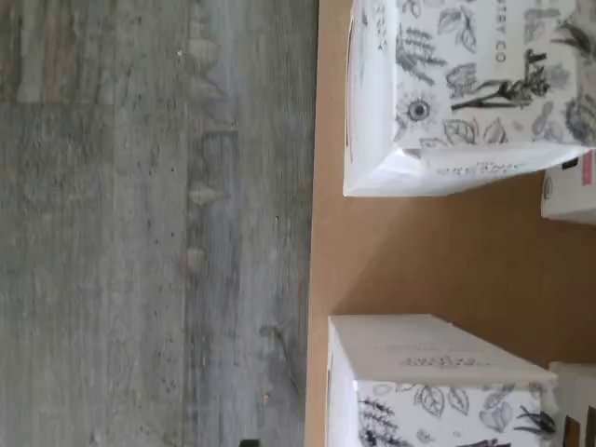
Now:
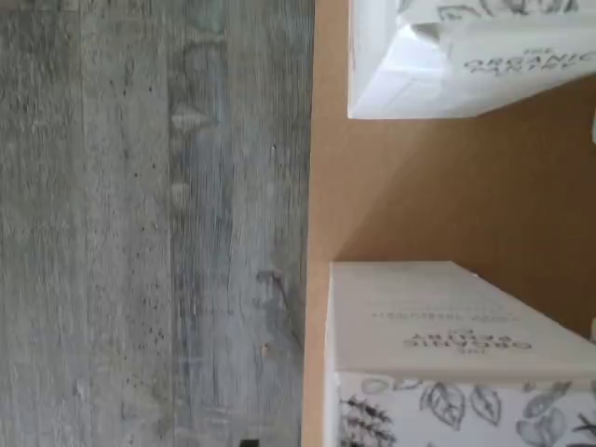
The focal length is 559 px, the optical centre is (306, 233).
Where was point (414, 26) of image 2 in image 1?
[404, 149]
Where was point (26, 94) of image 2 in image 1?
[63, 173]
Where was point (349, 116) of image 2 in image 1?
[344, 194]
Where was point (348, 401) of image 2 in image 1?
[364, 401]
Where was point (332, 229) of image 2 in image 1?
[331, 288]
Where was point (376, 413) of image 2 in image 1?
[384, 409]
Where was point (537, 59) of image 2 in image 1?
[485, 167]
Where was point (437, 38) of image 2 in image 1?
[419, 157]
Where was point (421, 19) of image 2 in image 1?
[409, 146]
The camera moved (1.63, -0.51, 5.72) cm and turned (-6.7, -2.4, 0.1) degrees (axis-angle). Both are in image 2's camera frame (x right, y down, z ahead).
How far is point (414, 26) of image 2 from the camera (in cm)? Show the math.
Match in image 1: (404, 149)
Lens distortion: small
With the camera's turn undone = (404, 149) rotated by (6.7, 2.4, -0.1) degrees = (431, 79)
Disparity in y = 79 - 26 = 53 px
Pixels from centre = 79 - 233 = -154 px
Depth = (focal length × move down - pixels from centre × move ahead) / disparity = (559 × (-0.51) - (-154) × 5.72) / 53 = (-285.09 - (-880.88)) / 53 = 595.79 / 53 = 11.2 cm
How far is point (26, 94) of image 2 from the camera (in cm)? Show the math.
Match in image 1: (63, 173)
Lens distortion: small
With the camera's turn undone = (63, 173) rotated by (6.7, 2.4, -0.1) degrees = (86, 108)
Disparity in x = 86 - 26 = 60 px
Pixels from centre = 86 - 306 = -220 px
Depth = (focal length × move right - pixels from centre × move ahead) / disparity = (559 × 1.63 - (-220) × 5.72) / 60 = (911.17 - (-1258.4)) / 60 = 2169.57 / 60 = 36.2 cm
